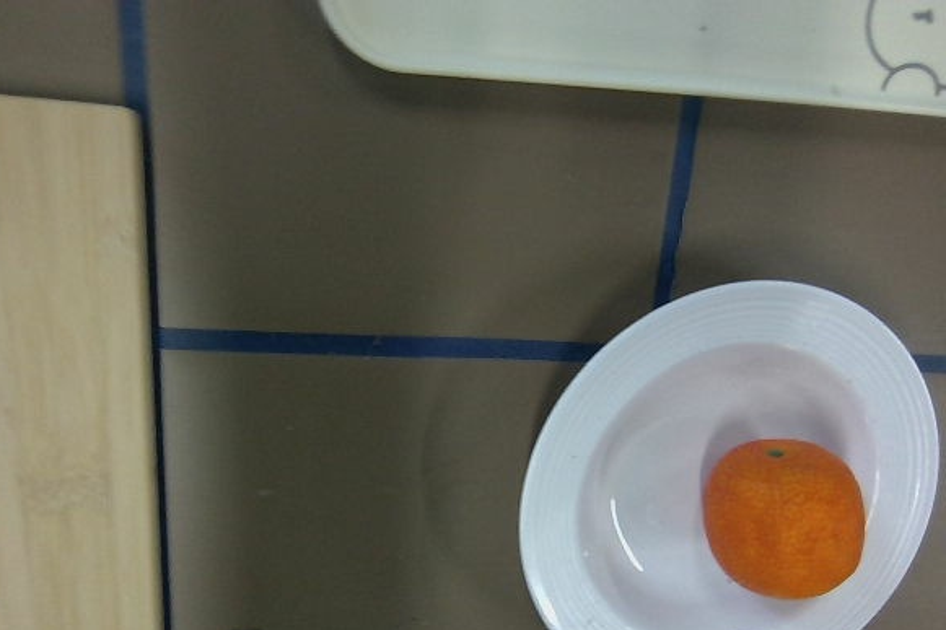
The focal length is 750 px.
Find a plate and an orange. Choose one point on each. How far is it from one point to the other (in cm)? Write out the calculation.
Plate: at (741, 362), depth ≈ 36.2 cm
Orange: at (785, 520), depth ≈ 33.7 cm
Offset in the image plane ≈ 7.2 cm
Depth offset = 36.2 - 33.7 = 2.5 cm
Total distance = √(offset in the image plane² + depth offset²) = √(7.2² + 2.5²) = 7.6 cm
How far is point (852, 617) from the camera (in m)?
0.403
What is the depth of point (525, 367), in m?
0.366
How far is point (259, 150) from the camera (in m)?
0.318
